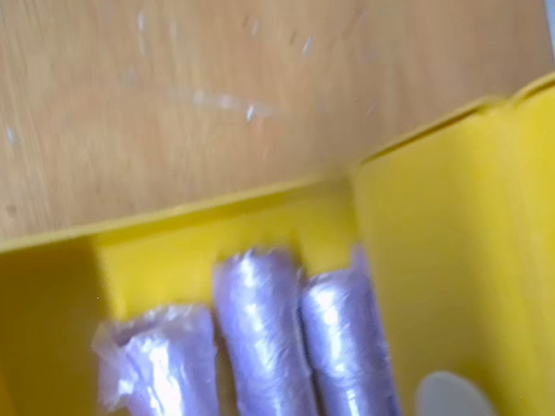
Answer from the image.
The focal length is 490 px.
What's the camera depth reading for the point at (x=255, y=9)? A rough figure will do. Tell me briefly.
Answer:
280 mm.
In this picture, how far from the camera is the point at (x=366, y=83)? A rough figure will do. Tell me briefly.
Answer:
It's roughly 307 mm from the lens.
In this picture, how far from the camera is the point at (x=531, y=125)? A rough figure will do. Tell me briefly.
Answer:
About 117 mm.
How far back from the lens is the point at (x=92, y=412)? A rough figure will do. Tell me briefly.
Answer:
214 mm from the camera.
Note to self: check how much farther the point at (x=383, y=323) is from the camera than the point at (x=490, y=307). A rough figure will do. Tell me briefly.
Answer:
That's about 50 mm.
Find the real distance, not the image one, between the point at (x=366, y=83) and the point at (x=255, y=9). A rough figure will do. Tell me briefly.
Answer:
About 76 mm apart.
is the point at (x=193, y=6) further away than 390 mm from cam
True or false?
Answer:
False.
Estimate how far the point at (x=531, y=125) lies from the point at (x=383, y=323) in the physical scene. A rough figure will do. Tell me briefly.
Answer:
Close to 93 mm.
